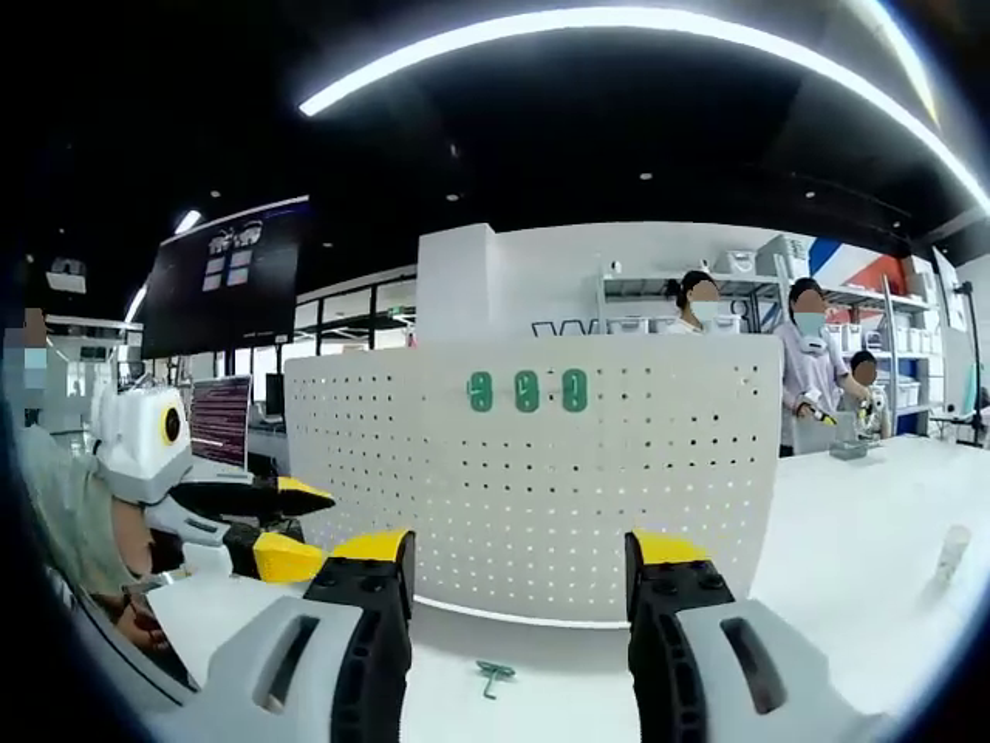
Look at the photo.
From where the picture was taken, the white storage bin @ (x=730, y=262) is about 202 cm away.
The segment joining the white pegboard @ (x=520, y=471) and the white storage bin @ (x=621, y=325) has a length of 196 cm.
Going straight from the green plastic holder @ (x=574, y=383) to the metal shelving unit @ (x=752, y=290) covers 278 cm.
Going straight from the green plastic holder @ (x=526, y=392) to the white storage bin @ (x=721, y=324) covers 221 cm.
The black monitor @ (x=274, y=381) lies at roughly 233 cm from the camera.
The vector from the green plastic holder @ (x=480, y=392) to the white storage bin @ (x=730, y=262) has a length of 257 cm.
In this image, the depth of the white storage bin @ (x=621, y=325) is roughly 211 cm.
